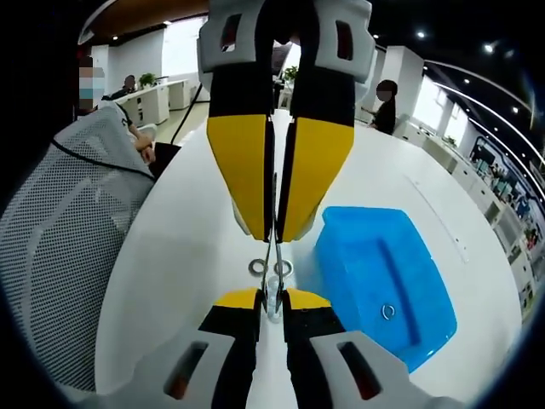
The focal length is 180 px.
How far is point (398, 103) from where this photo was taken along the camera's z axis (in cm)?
293.0

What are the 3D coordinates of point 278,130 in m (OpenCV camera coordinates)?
(0.013, -0.215, 0.469)

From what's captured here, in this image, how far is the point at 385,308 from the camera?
0.469 ft

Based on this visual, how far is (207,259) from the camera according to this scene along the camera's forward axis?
0.169 meters

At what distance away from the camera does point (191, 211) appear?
0.212 meters

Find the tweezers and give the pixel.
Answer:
[278, 265]

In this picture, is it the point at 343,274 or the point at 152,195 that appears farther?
the point at 152,195

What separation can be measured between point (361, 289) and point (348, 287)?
6.3 cm

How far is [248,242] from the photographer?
0.192m

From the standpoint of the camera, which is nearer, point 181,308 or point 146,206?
point 181,308

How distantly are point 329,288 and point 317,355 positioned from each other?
11.3cm

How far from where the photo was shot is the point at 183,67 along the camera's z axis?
9.667 ft

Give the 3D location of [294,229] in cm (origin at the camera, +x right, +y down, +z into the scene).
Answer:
(0.7, 0.8, 6.7)

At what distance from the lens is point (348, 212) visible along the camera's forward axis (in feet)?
0.563

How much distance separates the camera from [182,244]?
0.176 meters

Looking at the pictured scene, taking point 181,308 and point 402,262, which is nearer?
point 181,308

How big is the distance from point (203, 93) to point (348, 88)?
15.611 ft

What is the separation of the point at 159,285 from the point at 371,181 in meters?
0.395
